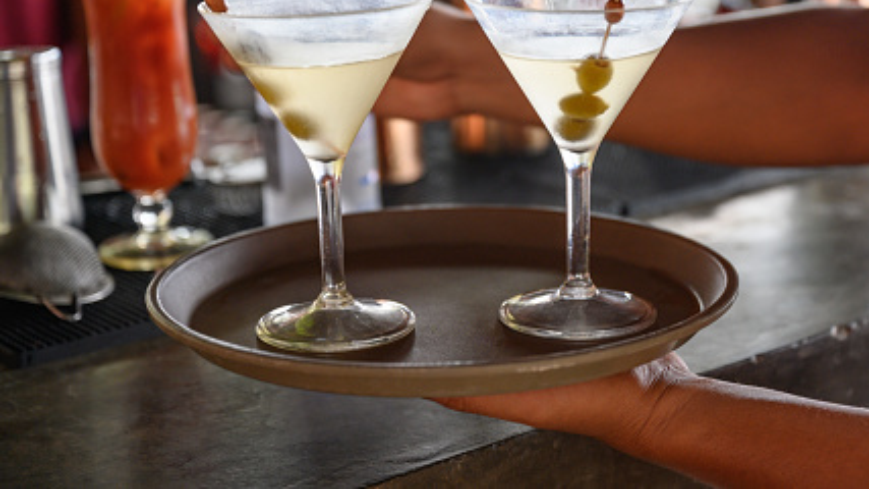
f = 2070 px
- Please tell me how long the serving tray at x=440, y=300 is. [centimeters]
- Probably 30.2 cm.
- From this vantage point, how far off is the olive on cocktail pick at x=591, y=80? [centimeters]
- 96.3 cm.
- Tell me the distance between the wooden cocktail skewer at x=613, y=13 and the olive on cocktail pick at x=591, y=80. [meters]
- Estimated: 0.041 m.
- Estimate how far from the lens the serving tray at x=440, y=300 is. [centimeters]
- Roughly 105.5 cm.
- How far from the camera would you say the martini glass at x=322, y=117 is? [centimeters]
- The depth is 97.6 cm.
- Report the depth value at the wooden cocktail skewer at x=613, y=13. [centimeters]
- 93.6 cm, roughly.
